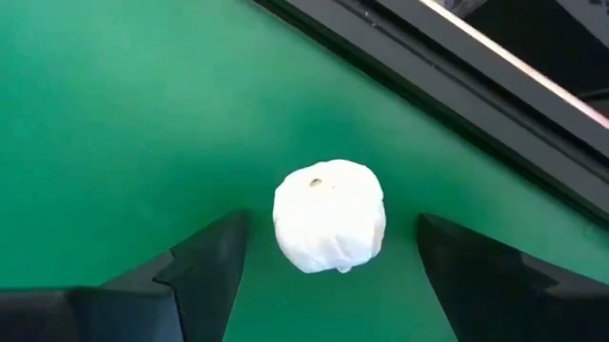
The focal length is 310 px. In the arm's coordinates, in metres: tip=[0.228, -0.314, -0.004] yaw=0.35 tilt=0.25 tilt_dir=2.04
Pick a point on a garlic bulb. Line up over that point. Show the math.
Garlic bulb: at (328, 210)
Going straight down, the gripper lands at: (336, 224)
Offset right in the picture ≈ -0.004 m
Offset up in the picture ≈ 0.011 m
Picture right, in the arm's axes = (cos(yaw), sin(yaw)) = (cos(0.35), sin(0.35)) = (0.939, 0.343)
Picture up, in the arm's axes = (-sin(yaw), cos(yaw)) = (-0.343, 0.939)
Move = offset right × picture right + offset up × picture up = -0.004 × (0.939, 0.343) + 0.011 × (-0.343, 0.939) = (-0.008, 0.009) m
Target = tip + move = (0.228, -0.314) + (-0.008, 0.009) = (0.220, -0.305) m
Length of the move = √((-0.008)² + 0.009²) = 0.012 m
Lined up before moving (within 0.02 m)? 0.012 < 0.02, so yes
